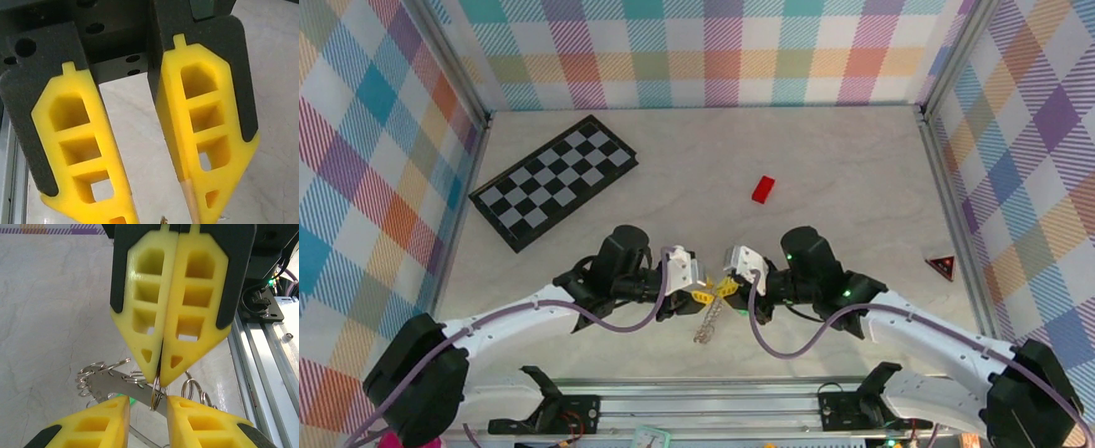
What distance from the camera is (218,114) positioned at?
0.10 m

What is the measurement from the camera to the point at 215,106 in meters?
0.10

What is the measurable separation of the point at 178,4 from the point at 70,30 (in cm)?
3.4

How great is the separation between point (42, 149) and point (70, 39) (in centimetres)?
3.4

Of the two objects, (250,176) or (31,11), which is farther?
(250,176)

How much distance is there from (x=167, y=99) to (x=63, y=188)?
1.71 inches

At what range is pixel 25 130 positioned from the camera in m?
0.09

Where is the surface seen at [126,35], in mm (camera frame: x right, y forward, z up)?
(-9, 120, 29)

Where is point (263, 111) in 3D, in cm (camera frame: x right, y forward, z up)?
(11.9, 31.8, 0.0)

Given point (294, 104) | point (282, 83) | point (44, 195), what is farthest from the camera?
point (282, 83)

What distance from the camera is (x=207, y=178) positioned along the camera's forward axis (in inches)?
3.90

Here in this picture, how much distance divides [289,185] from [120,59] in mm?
205

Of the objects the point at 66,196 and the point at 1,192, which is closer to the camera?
the point at 66,196

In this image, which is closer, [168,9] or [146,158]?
[168,9]

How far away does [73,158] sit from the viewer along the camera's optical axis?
0.324ft

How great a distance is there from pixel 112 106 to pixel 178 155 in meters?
0.24

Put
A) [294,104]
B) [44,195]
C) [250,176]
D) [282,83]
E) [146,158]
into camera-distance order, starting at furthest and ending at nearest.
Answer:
[282,83], [294,104], [146,158], [250,176], [44,195]

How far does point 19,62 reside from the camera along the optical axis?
0.10 meters

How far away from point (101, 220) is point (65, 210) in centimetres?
1.2

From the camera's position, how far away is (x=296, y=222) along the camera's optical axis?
0.24m

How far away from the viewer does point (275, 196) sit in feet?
0.84

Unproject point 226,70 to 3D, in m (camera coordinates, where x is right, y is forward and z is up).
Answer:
(0.024, 0.098, 0.013)

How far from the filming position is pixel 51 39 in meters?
0.10
